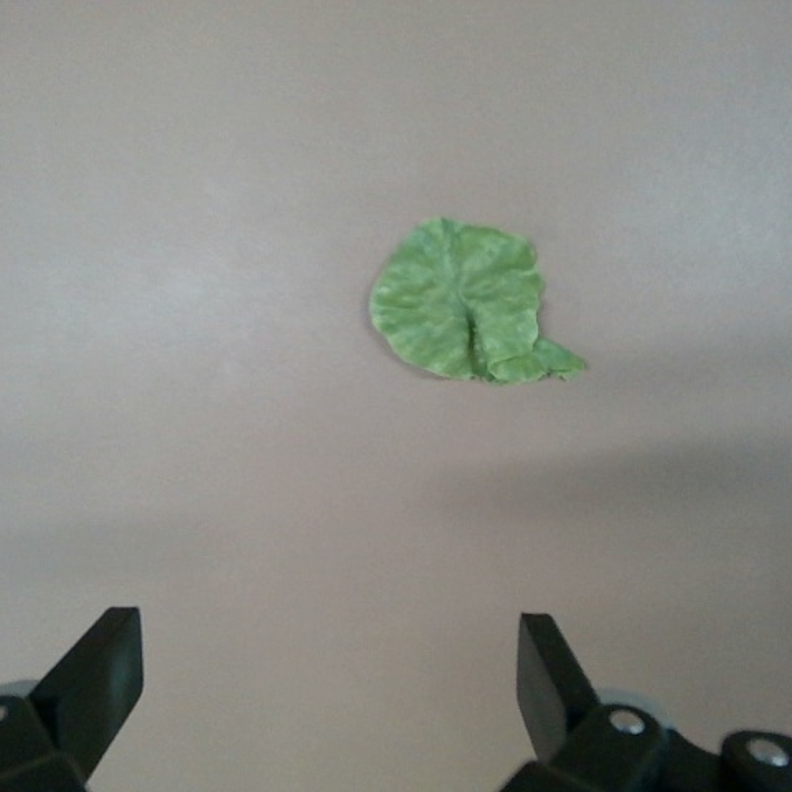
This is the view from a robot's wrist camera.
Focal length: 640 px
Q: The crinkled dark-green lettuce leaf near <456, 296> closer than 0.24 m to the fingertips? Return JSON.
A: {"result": false}
